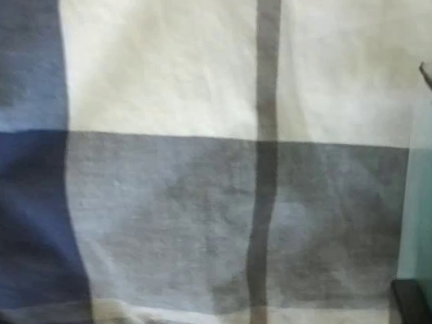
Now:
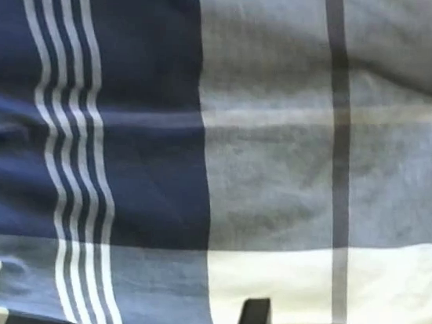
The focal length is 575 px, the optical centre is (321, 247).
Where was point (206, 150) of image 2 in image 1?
out of view
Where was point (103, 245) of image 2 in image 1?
out of view
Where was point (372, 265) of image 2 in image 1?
out of view
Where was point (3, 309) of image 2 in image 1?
out of view
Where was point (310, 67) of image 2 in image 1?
out of view
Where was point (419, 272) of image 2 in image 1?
out of view
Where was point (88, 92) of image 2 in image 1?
out of view
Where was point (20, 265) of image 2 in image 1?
out of view
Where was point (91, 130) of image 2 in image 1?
out of view
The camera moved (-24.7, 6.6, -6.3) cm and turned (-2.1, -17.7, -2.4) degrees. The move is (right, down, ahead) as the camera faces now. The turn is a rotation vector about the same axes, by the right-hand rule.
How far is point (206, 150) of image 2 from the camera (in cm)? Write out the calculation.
Same point in image 1: out of view, so can't triangulate
Depth by eye ≈ 33.0 cm
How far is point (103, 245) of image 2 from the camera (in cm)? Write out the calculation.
Same point in image 1: out of view, so can't triangulate
Depth by eye ≈ 35.2 cm
